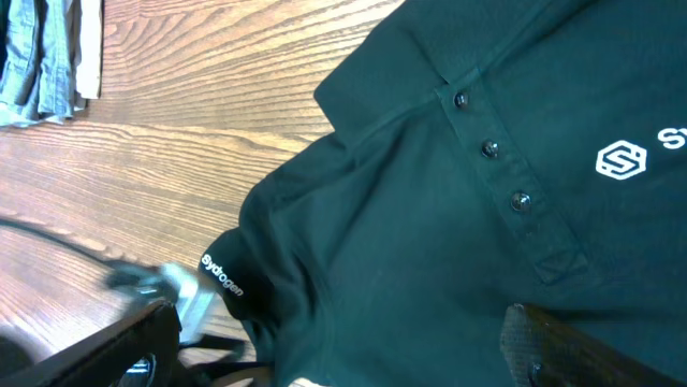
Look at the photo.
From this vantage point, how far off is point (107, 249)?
The camera is 461 millimeters from point (107, 249).
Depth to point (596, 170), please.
It's 186 millimeters away.
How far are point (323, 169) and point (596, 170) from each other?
roughly 172 millimeters
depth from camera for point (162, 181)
398 millimeters from the camera.
